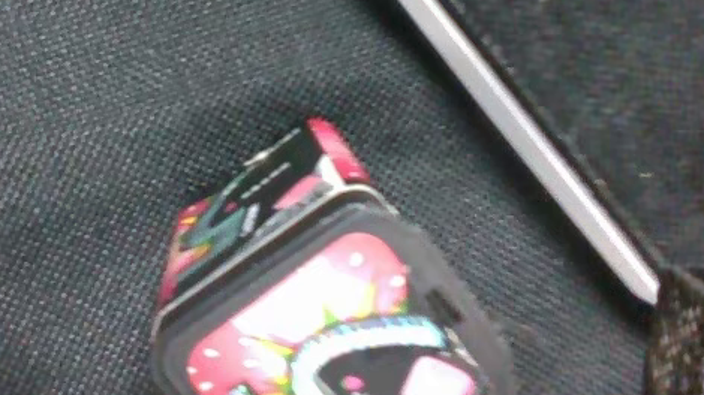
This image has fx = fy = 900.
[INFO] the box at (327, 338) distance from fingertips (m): 0.007
